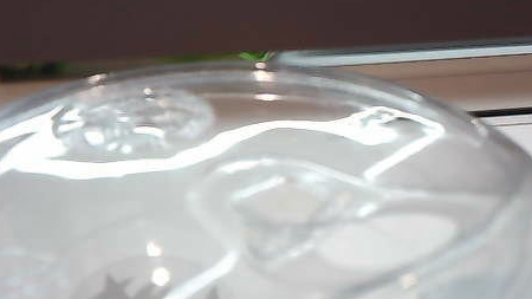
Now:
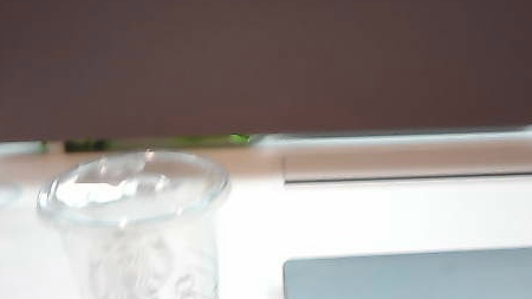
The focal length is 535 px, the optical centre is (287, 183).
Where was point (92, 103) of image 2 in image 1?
[34, 4]
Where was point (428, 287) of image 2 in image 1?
out of view
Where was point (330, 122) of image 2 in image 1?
[381, 31]
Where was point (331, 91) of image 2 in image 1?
out of view
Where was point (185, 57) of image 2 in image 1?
out of view
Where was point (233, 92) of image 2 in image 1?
out of view
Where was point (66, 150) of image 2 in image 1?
[1, 76]
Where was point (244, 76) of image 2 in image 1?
out of view
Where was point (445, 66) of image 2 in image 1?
out of view
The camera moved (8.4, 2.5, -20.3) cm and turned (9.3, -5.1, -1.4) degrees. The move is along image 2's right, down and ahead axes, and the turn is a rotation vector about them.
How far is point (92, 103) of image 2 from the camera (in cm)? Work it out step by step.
Same point in image 1: (34, 4)
Lens distortion: small
Corrected for the turn = (34, 4) rotated by (-9.3, 5.1, 1.4) degrees = (102, 96)
Disparity in x = 102 - 92 = 10 px
Pixels from centre = 102 - 287 = -185 px
Depth = (focal length * move right - pixels from centre * move ahead) / disparity = (535 * 8.4 - (-185) * (-20.3)) / 10 = (4494 - 3755.5) / 10 = 738.5 / 10 = 73.8 cm
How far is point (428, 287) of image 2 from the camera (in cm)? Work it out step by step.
Same point in image 1: out of view, so can't triangulate
Depth by eye ~ 39.8 cm
